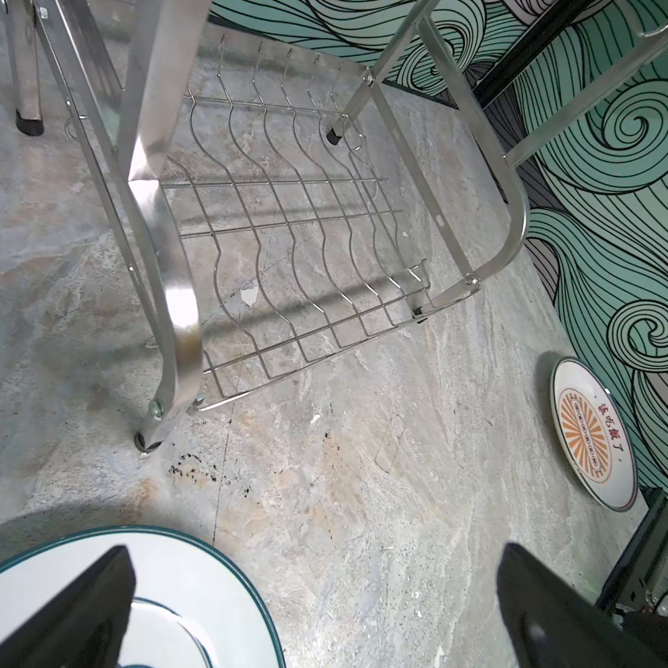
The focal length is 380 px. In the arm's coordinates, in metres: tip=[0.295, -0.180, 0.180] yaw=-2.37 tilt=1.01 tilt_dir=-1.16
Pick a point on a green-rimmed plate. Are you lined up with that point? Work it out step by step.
Green-rimmed plate: at (201, 622)
Where the gripper would land, going straight down: (175, 551)
Offset right in the image ≈ 0.025 m
Offset up in the image ≈ -0.036 m
Image right, in the arm's axes = (cos(yaw), sin(yaw)) = (cos(-2.37), sin(-2.37)) = (-0.717, -0.697)
Image up, in the arm's axes = (-sin(yaw), cos(yaw)) = (0.697, -0.717)
Move = offset right · image right + offset up · image up = 0.025 · (-0.717, -0.697) + (-0.036) · (0.697, -0.717) = (-0.043, 0.008) m
Goal = tip + move = (0.295, -0.180) + (-0.043, 0.008) = (0.252, -0.172) m
Length of the move = √((-0.043)² + 0.008²) = 0.044 m
Lined up (within 0.02 m)? 0.044 ≥ 0.02, so no
